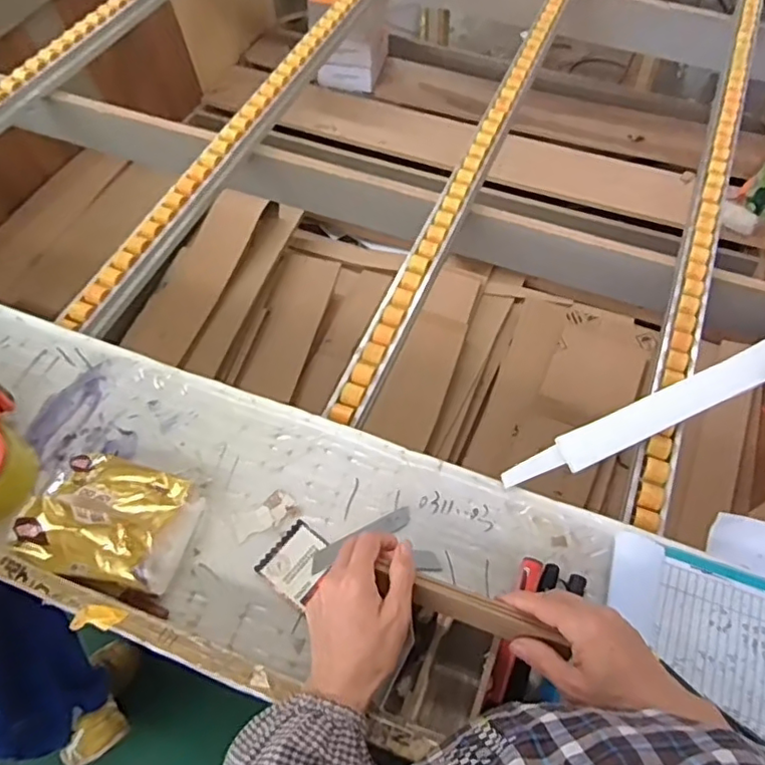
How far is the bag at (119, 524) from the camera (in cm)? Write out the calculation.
Edge pixels: (16, 515), (178, 566)
Real size ≈ 15.8 cm
Size in pixels = √((178 − 16)² + (566 − 515)²) = 170 px
Focal length ≈ 590 px
Distance = focal length × real size ÷ size in pixels = 590 × 15.8 ÷ 170 = 54.8 cm
